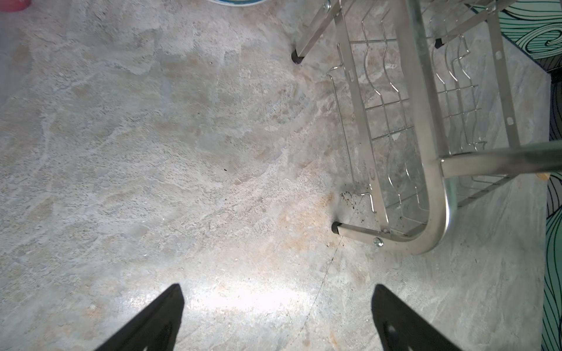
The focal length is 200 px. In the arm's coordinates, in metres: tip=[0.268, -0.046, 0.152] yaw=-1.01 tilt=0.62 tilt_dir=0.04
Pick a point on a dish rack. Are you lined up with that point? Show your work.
Dish rack: at (422, 121)
Spot straight below the gripper: (234, 234)
Gap right in the picture ≈ 0.106 m
Gap up in the picture ≈ 0.089 m
Picture right, in the arm's axes = (cos(yaw), sin(yaw)) = (cos(-1.01), sin(-1.01)) = (0.532, -0.847)
Picture up, in the arm's axes = (-sin(yaw), cos(yaw)) = (0.847, 0.532)
Move = gap right × picture right + gap up × picture up = 0.106 × (0.532, -0.847) + 0.089 × (0.847, 0.532) = (0.132, -0.042) m
New position = tip + move = (0.268, -0.046) + (0.132, -0.042) = (0.400, -0.088) m
Distance to move = √(0.132² + (-0.042)²) = 0.139 m
Lined up (within 0.02 m)? 0.139 ≥ 0.02, so no
